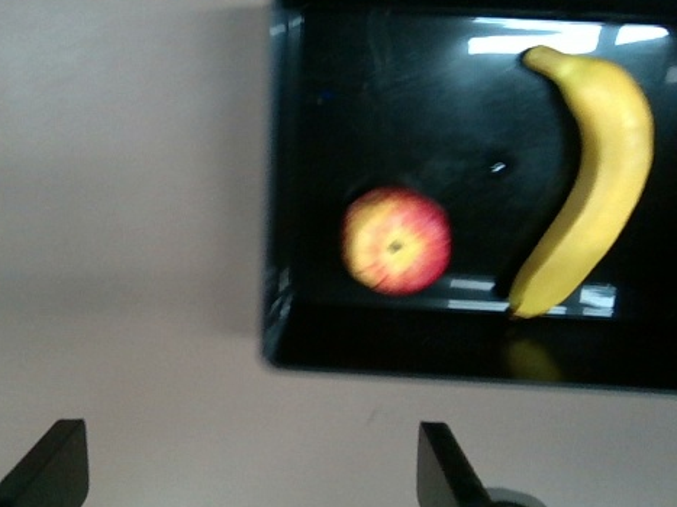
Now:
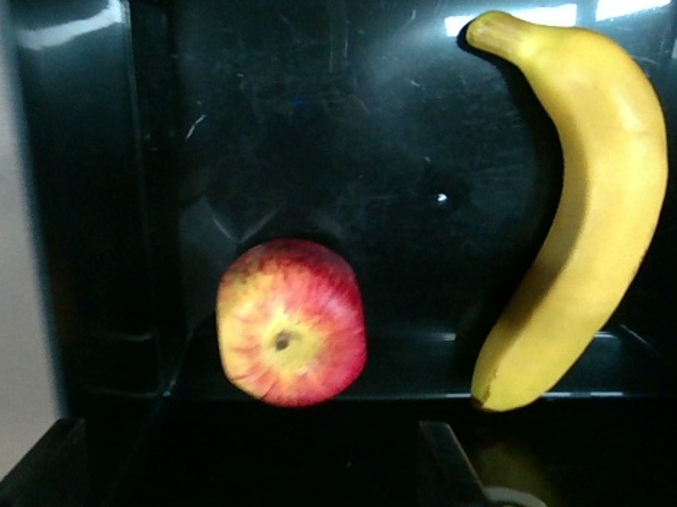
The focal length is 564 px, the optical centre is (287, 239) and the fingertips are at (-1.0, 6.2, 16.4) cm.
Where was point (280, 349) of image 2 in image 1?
[394, 252]
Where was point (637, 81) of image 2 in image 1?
[637, 97]
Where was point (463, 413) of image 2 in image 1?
[500, 320]
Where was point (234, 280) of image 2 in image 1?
[362, 208]
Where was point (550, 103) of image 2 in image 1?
[575, 108]
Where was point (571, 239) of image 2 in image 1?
[584, 198]
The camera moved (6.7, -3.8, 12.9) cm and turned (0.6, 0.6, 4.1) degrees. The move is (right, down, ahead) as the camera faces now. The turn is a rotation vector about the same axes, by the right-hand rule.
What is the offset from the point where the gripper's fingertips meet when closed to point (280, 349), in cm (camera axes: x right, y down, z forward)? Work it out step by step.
Same point in image 1: (394, 252)
Lens distortion: small
With the camera's turn undone = (394, 252) rotated by (-0.6, -0.6, -4.1) degrees = (389, 250)
Parallax in x = 389 - 280 = 109 px
Pixels from centre = 389 - 287 = 102 px
Depth = (focal length × move right - pixels from centre × move ahead) / parallax = (564 × 6.7 - 102 × 12.9) / 109 = (3778.8 - 1315.8) / 109 = 2463 / 109 = 22.6 cm
Right of the camera = (x - centre x) × depth / focal length = (280 - 287) × 22.6 / 564 = -0.3 cm
Down from the camera = (y - centre y) × depth / focal length = (349 - 239) × 22.6 / 564 = 4.4 cm
From the fingertips = (right, down, depth) - fingertips = (-0.3, 4.4, 22.6) - (-1.0, 6.2, 16.4) = (0.7, -1.8, 6.2) cm
Between the fingers? no
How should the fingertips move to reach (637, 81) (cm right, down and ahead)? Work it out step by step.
Same point in image 1: (637, 97)
Lens distortion: small, but the point shifts too little to triangulate reliably
Estimated depth ≈ 23.0 cm
Right of the camera = (x - centre x) × depth / focal length = (637 - 287) × 23.0 / 564 = 14.3 cm
Down from the camera = (y - centre y) × depth / focal length = (81 - 239) × 23.0 / 564 = -6.4 cm
From the fingertips = (right, down, depth) - fingertips = (14.3, -6.4, 23.0) - (-1.0, 6.2, 16.4) = (15.3, -12.6, 6.6) cm
Between the fingers? no
